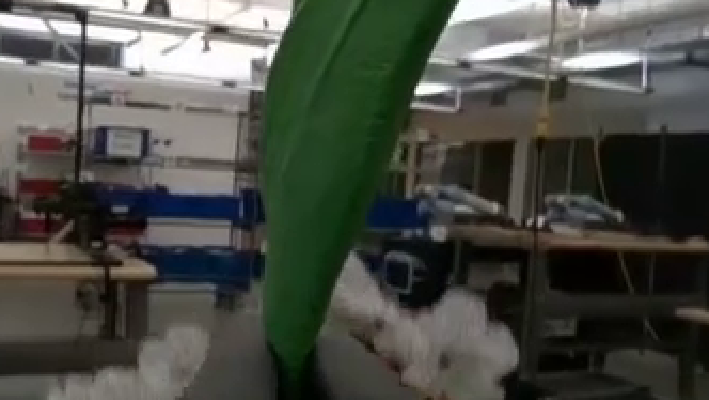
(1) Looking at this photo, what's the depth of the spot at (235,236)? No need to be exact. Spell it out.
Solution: five hundred eighty-five centimetres
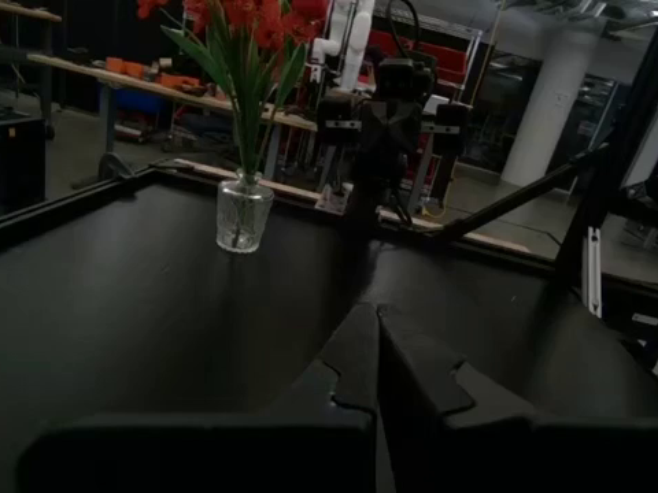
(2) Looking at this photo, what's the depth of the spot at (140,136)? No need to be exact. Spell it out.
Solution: four hundred eight centimetres
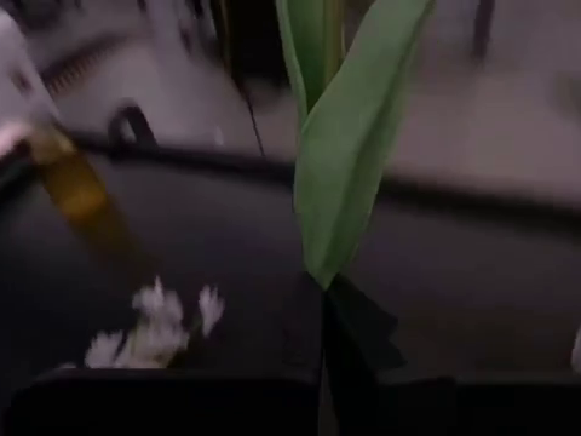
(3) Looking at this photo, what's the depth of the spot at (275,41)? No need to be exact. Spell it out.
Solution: two hundred thirty centimetres
